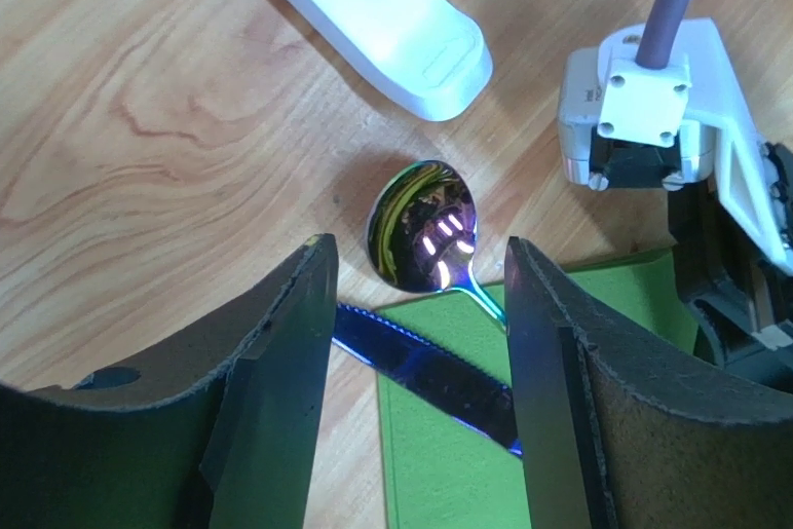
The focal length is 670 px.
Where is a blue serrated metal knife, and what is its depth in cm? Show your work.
Position in the image: (435, 374)
Opposite edges: (419, 397), (447, 351)
Size in the image = √((447 - 419)² + (397 - 351)²) = 54 px
True size ≈ 1.8 cm
Distance = focal length × true size / size in the image = 670 × 1.8 / 54 = 22.3 cm
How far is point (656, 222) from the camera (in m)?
0.263
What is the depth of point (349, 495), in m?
0.224
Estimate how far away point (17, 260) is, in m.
0.174
